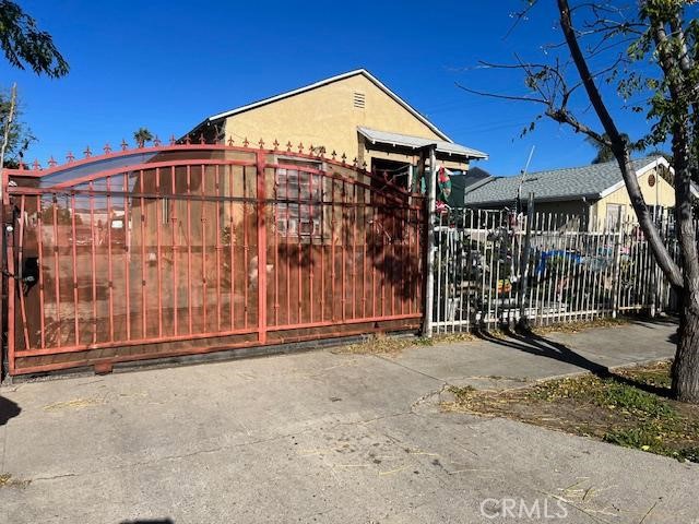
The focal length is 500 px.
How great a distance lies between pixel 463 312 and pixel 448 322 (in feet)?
1.66

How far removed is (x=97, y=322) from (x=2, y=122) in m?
11.1

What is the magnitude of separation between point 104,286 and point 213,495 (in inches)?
117

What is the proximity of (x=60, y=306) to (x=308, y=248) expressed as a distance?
2781 mm

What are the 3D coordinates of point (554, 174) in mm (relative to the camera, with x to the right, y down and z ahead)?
(10069, -4323, 24688)

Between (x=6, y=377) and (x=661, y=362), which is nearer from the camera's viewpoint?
(x=6, y=377)

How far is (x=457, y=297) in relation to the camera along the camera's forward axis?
7.94 m

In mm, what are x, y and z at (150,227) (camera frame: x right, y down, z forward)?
(-2145, -370, 5402)

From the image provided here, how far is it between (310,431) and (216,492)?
1076 millimetres

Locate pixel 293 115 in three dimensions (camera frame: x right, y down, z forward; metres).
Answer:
(-1.33, -3.48, 11.88)

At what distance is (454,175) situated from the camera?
13062 mm

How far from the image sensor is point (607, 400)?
5.07 m

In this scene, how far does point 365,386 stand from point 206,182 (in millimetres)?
2874

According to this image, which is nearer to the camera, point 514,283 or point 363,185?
point 363,185

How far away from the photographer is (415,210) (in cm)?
725

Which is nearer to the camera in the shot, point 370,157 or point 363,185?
point 363,185

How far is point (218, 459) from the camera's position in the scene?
3553 millimetres

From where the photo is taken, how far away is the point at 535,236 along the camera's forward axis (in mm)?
8516

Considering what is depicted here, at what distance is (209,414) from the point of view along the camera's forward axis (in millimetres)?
4352

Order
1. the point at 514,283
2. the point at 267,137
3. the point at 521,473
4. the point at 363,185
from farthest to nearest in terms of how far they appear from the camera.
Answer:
the point at 267,137, the point at 514,283, the point at 363,185, the point at 521,473

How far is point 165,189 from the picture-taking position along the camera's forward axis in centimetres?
549

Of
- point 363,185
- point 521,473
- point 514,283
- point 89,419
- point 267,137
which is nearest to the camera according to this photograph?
point 521,473

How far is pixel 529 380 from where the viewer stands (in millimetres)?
5621
